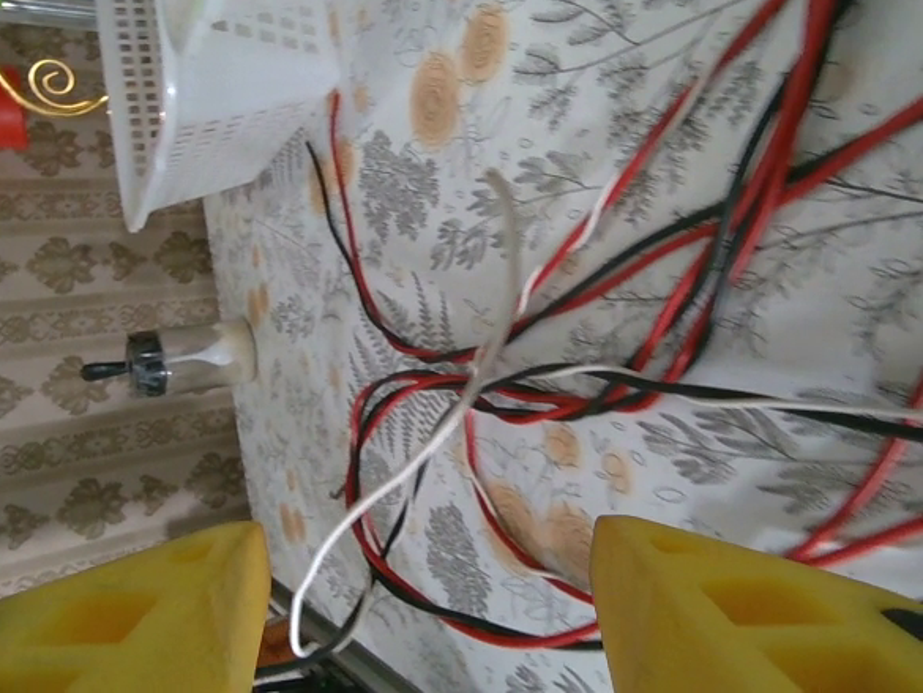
**is the white basket at pixel [220, 60] more right than the gripper fingers**
No.

**How deep is the white basket at pixel [220, 60] relative to the fingertips, in the gripper's pointing direction? A rough figure will do.**
25cm.

